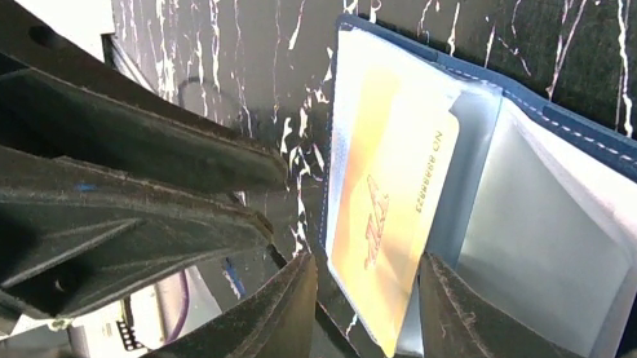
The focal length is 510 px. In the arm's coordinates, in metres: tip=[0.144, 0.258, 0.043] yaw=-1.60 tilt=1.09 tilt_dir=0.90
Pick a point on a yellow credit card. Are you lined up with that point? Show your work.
Yellow credit card: pixel (403, 138)
Where the gripper would land, going straight down: (398, 257)
Offset right in the picture ≈ -0.001 m
Offset up in the picture ≈ 0.037 m
Picture right, in the arm's axes = (cos(yaw), sin(yaw)) = (cos(-1.60), sin(-1.60)) = (-0.029, -1.000)
Picture up, in the arm's axes = (-sin(yaw), cos(yaw)) = (1.000, -0.029)
Move = offset right * picture right + offset up * picture up = -0.001 * (-0.029, -1.000) + 0.037 * (1.000, -0.029) = (0.037, 0.000) m
New position = tip + move = (0.144, 0.258) + (0.037, 0.000) = (0.181, 0.258) m
Length of the move = sqrt(0.037^2 + 0.000^2) = 0.037 m
Lined up (within 0.02 m)? 0.037 >= 0.02, so no
